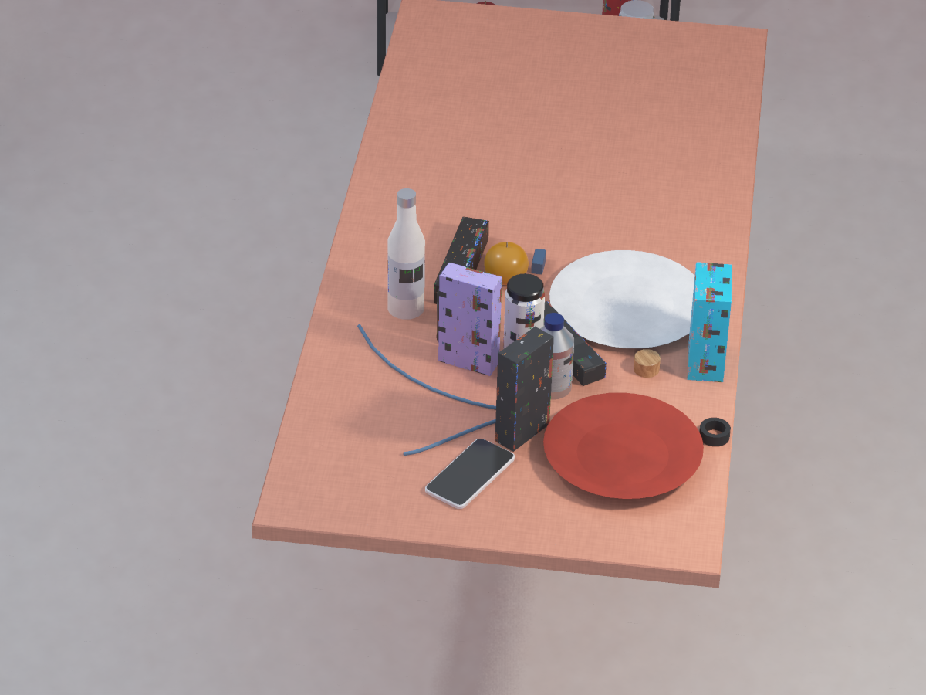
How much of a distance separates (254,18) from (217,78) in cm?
26.0

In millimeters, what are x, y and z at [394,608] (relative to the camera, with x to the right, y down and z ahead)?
(-122, 466, 4821)

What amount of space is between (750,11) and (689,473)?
2.52 m

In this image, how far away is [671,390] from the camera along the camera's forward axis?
426.4 centimetres

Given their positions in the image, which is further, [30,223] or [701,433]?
[30,223]

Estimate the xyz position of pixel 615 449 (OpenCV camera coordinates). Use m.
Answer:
(0.235, 0.156, 4.147)

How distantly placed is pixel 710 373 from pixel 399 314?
51.8 centimetres

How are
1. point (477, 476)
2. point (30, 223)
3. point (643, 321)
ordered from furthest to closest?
point (30, 223) > point (643, 321) > point (477, 476)

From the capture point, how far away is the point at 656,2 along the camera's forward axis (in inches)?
251.83

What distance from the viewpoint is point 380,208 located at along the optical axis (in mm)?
4622

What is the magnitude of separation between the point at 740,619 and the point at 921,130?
162.2 cm

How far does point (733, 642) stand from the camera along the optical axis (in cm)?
476.9

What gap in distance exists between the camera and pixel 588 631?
188.38 inches

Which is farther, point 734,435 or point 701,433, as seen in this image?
point 734,435

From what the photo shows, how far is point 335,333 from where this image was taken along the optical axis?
4360 millimetres

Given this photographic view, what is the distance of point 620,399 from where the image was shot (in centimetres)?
421.6

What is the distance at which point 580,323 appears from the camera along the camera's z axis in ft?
14.35
